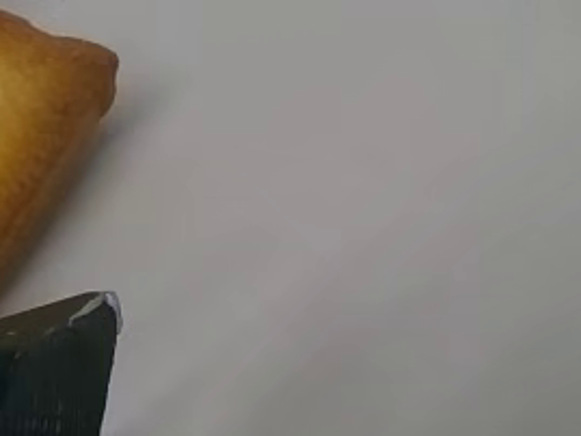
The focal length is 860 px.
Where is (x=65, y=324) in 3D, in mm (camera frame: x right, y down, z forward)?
(-23, 11, 89)

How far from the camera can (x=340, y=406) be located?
16.7 centimetres

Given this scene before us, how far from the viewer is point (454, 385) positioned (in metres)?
0.168

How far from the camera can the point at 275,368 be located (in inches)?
6.78

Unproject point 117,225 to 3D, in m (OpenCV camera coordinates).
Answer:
(-0.039, 0.002, 0.196)

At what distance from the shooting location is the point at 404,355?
0.567 ft

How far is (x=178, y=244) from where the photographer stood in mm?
192

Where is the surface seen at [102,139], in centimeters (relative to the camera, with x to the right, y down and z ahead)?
(-4.5, -1.9, 21.2)

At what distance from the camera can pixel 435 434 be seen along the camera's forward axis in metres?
0.162

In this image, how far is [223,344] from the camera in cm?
17.6

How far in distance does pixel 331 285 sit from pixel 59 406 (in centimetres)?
10.4

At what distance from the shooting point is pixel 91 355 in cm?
9.5

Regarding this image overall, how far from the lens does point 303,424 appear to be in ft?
0.540
